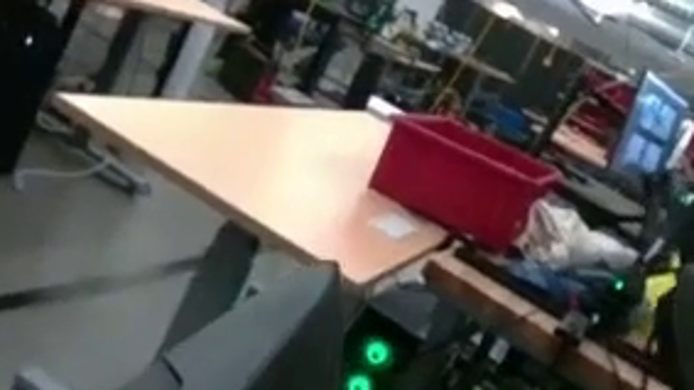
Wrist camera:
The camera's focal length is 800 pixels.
- ok so the spot at pixel (x=278, y=180) and the spot at pixel (x=373, y=271), which one is further away from the camera in this shot
= spot at pixel (x=278, y=180)
- Say the depth of the spot at pixel (x=38, y=244). Report lengths in feet.
= 9.6
- For this image, determine the depth of the spot at pixel (x=533, y=329). Report lengths in feet.
= 5.5
- Has the spot at pixel (x=290, y=219) got more than 12 ft of space between it and the camera?
= no
- The spot at pixel (x=373, y=271) to the spot at pixel (x=278, y=180), how far? Report lengths in feet.
= 1.3
